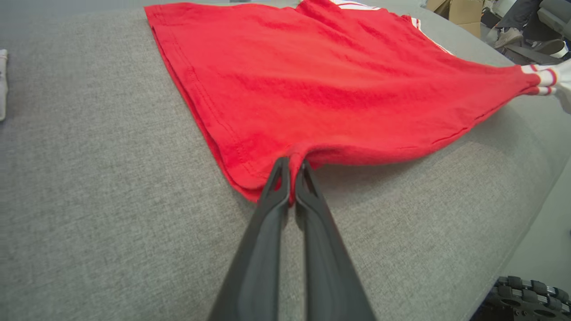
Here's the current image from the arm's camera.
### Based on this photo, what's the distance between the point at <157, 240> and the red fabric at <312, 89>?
~17.0 centimetres

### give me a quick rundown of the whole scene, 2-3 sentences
A dark two-fingered gripper reaches in from the bottom and its tips are at the edge of a red garment with white striped trim. The garment lies on a plain grey surface, with its right end lifted up. A cardboard box and some other clutter are in the background at the top right.

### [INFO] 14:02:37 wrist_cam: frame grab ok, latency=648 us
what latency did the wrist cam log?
648 us

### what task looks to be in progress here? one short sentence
The gripper seems to be handling a red garment, perhaps to fold or spread it.

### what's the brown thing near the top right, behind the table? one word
Box

